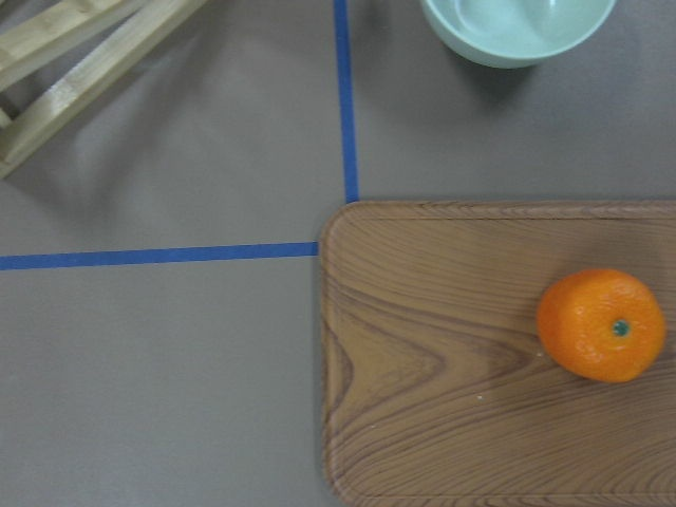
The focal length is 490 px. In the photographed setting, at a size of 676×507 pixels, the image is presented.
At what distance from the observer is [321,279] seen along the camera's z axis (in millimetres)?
351

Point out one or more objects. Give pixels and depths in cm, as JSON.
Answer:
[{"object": "green bowl", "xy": [518, 25], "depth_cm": 35.3}]

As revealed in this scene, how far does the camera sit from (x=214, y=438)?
0.35 metres

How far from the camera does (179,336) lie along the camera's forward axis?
355 millimetres

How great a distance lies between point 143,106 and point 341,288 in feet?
0.66

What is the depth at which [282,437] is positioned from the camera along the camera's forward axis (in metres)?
0.35

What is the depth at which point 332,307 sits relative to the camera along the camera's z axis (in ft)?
1.14

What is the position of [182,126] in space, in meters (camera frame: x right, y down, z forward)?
(-0.116, -0.097, 0.365)

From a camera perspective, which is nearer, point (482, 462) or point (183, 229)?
point (482, 462)

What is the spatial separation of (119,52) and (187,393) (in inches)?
9.85

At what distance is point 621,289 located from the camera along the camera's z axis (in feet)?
0.98

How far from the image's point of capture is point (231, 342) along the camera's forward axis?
353 millimetres

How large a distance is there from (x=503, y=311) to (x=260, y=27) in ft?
0.89

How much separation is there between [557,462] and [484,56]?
0.892ft

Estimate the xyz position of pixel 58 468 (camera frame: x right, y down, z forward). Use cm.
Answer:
(-20.2, 15.3, 35.2)

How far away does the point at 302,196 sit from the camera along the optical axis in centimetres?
35.9

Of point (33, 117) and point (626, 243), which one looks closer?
point (626, 243)
